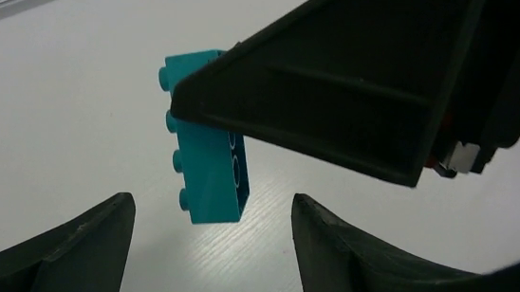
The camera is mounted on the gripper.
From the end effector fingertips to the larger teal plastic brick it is 23 mm.
